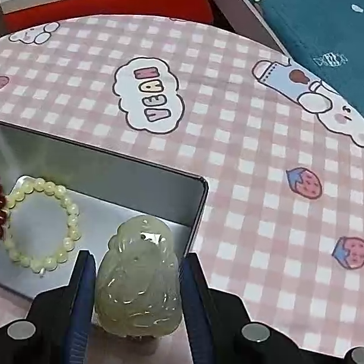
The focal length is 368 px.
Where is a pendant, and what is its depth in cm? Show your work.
Position in the image: (137, 284)
Edges: (138, 214), (138, 338)
Size in the image = 338 - 214 = 124 px
Actual size ≈ 4.4 cm
Depth = focal length * actual size / size in the image = 368 * 4.4 / 124 = 13.1 cm
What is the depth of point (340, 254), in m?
0.232
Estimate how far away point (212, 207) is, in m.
0.260
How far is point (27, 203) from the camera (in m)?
0.266
